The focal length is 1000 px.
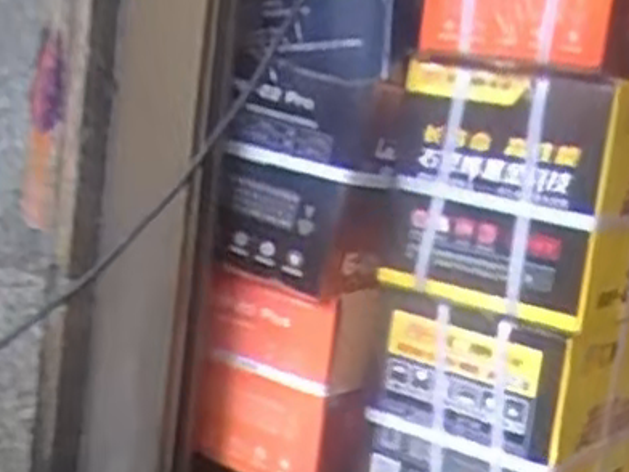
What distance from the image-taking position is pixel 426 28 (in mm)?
847

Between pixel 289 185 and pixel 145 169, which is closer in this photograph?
pixel 289 185

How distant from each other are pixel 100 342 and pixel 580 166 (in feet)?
1.408

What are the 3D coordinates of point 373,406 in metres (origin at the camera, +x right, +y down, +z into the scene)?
(0.054, 0.157, 0.916)

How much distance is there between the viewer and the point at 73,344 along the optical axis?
2.986ft

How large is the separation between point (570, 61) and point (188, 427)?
49.3cm

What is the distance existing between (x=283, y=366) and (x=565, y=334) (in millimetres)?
272

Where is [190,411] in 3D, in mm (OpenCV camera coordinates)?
(-120, 169, 967)

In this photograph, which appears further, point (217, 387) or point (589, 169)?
point (217, 387)

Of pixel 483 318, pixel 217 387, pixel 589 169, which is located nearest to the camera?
pixel 589 169

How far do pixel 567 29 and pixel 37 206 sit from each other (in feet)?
1.560

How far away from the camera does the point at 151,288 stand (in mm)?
880

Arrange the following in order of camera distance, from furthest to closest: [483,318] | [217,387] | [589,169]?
[217,387], [483,318], [589,169]

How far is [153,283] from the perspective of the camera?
87.7 centimetres

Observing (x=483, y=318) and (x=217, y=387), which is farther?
(x=217, y=387)

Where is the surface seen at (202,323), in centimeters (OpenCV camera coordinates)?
(-10.7, 8.4, 96.4)

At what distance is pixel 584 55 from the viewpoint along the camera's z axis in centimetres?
76.4

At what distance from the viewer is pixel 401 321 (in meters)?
0.896

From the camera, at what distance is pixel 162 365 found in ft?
3.079

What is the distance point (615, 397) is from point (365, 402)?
22.8 cm

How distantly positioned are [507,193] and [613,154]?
0.298 ft

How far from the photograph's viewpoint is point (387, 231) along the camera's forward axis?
0.887 m

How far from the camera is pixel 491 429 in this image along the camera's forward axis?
0.853 m
